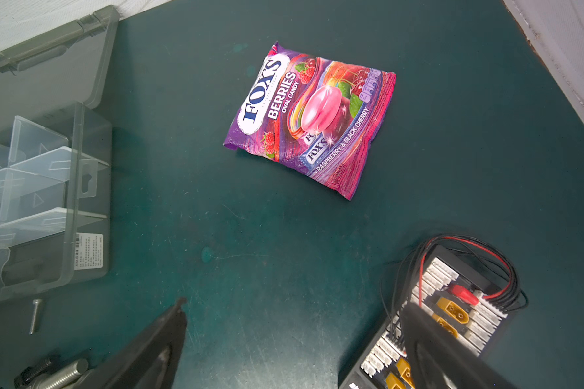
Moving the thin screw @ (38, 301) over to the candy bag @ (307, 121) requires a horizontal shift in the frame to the right.
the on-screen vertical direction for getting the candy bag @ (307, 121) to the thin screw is down
